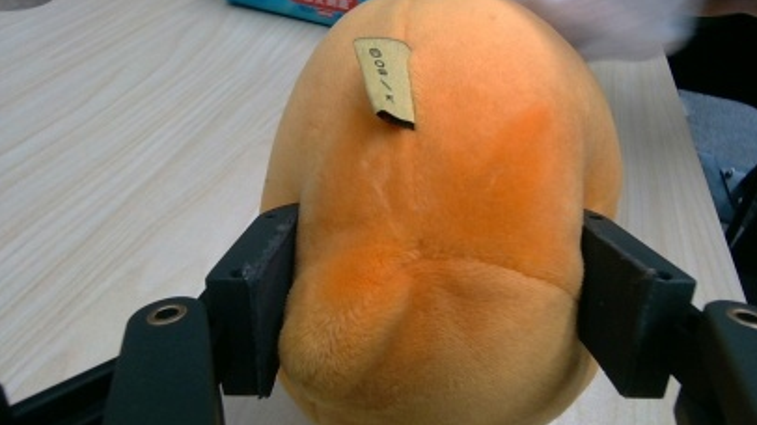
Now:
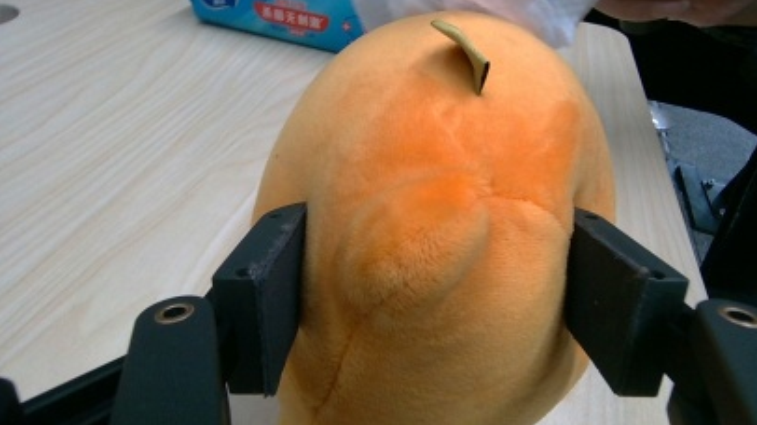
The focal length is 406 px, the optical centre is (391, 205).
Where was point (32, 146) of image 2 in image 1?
[80, 122]
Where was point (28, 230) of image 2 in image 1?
[83, 199]
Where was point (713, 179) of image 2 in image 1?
[732, 168]
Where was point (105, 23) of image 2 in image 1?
[138, 4]
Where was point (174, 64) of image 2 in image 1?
[206, 44]
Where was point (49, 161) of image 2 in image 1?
[96, 136]
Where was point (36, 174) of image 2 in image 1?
[85, 148]
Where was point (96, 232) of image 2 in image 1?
[145, 202]
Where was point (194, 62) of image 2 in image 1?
[226, 42]
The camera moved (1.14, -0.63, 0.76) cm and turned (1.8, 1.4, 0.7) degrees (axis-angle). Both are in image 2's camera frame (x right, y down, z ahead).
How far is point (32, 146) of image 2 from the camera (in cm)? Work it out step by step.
Match in image 1: (80, 122)
Lens distortion: small
Corrected for the turn = (80, 122) rotated by (-1.8, -1.4, -0.7) degrees = (65, 138)
Disparity in x = 65 - 32 = 33 px
Pixels from centre = 65 - 391 = -326 px
Depth = (focal length · move right - pixels from centre · move ahead) / disparity = (406 · 1.14 - (-326) · 0.76) / 33 = (462.84 - (-247.76)) / 33 = 710.6 / 33 = 21.5 cm
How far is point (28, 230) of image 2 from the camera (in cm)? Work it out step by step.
Match in image 1: (83, 199)
Lens distortion: small
Corrected for the turn = (83, 199) rotated by (-1.8, -1.4, -0.7) degrees = (67, 216)
Disparity in x = 67 - 28 = 39 px
Pixels from centre = 67 - 391 = -324 px
Depth = (focal length · move right - pixels from centre · move ahead) / disparity = (406 · 1.14 - (-324) · 0.76) / 39 = (462.84 - (-246.24)) / 39 = 709.08 / 39 = 18.2 cm
